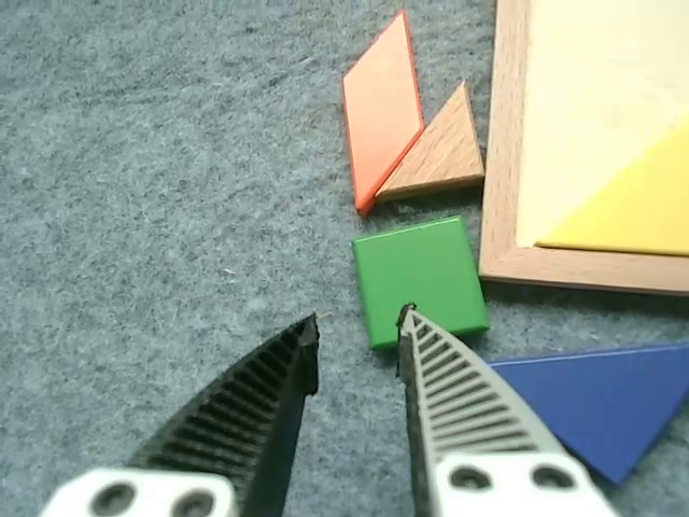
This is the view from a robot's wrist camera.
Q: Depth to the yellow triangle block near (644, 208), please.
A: It's roughly 136mm from the lens.
